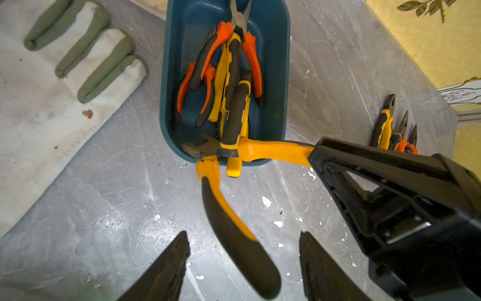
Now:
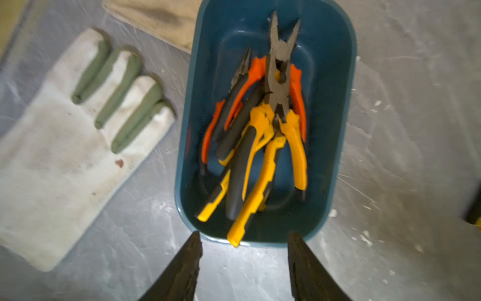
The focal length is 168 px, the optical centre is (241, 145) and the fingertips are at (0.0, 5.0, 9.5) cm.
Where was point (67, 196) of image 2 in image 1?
[19, 152]
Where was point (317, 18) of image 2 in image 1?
[263, 2]
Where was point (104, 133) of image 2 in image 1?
[67, 82]
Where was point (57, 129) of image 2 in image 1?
[5, 74]
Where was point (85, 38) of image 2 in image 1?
out of view
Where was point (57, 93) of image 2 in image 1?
[4, 37]
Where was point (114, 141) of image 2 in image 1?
[82, 90]
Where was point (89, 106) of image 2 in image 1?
[48, 54]
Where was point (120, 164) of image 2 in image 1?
[88, 115]
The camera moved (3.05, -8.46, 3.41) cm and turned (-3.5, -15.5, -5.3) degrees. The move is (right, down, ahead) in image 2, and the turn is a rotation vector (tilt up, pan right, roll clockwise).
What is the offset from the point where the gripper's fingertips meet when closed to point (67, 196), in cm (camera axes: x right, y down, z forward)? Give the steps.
Match in image 1: (19, 152)
Lens distortion: small
Corrected for the turn = (19, 152) rotated by (3.5, 15.5, 5.3) degrees = (113, 127)
Parallax in y = 127 - 196 = -69 px
Pixels from centre = 127 - 145 = -18 px
Depth = (focal length × move down - pixels from centre × move ahead) / parallax = (168 × (-8.46) - (-18) × 3.41) / (-69) = (-1421.28 - (-61.38)) / (-69) = -1359.9 / (-69) = 19.7 cm
Right of the camera ≈ -20.5 cm
Down from the camera ≈ 5.6 cm
Offset = (right, down, depth) - fingertips = (-20.5, 5.6, 19.7) - (0.0, 5.0, 9.5) = (-20.5, 0.6, 10.2) cm
Between the fingers? no
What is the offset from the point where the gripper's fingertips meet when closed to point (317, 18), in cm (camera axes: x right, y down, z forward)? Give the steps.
Match in image 1: (263, 2)
Lens distortion: small, but non-square pixels can throw off triangulation
Estimated depth ≈ 18.5 cm
Right of the camera ≈ 8.3 cm
Down from the camera ≈ -13.1 cm
Offset = (right, down, depth) - fingertips = (8.3, -13.1, 18.5) - (0.0, 5.0, 9.5) = (8.3, -18.1, 9.0) cm
Between the fingers? no
